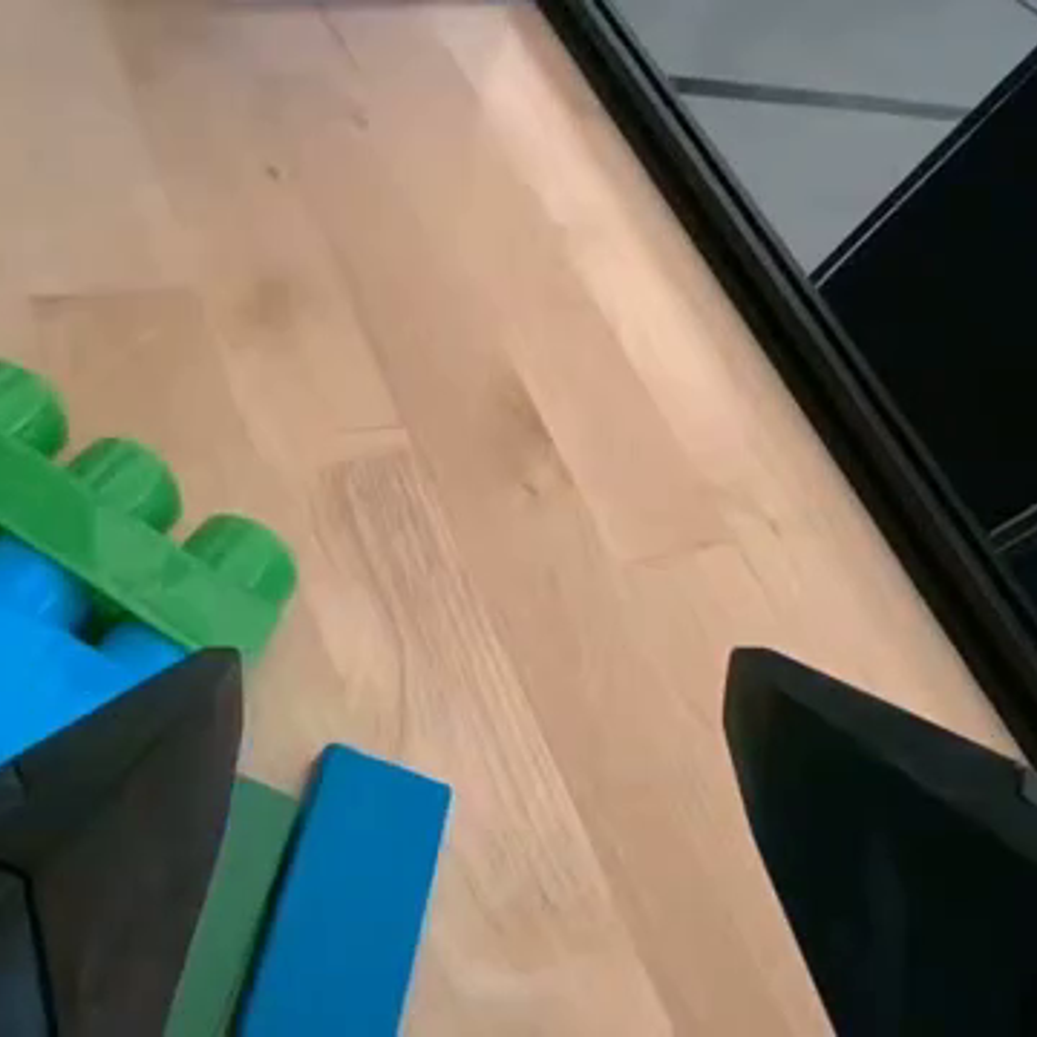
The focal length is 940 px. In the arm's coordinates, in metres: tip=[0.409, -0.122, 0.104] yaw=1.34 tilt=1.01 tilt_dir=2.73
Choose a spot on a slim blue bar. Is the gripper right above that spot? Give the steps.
Slim blue bar: at (329, 980)
Going straight down, the gripper lands at: (321, 893)
Gap right in the picture ≈ 0.003 m
Gap up in the picture ≈ -0.016 m
Picture right, in the arm's axes = (cos(yaw), sin(yaw)) = (cos(1.34), sin(1.34)) = (0.229, 0.973)
Picture up, in the arm's axes = (-sin(yaw), cos(yaw)) = (-0.973, 0.229)
Move = gap right * picture right + gap up * picture up = 0.003 * (0.229, 0.973) + (-0.016) * (-0.973, 0.229) = (0.016, -0.001) m
Target = tip + move = (0.409, -0.122) + (0.016, -0.001) = (0.425, -0.123) m
Distance to move = sqrt(0.016^2 + (-0.001)^2) = 0.016 m
Lined up (within 0.02 m)? 0.016 < 0.02, so yes
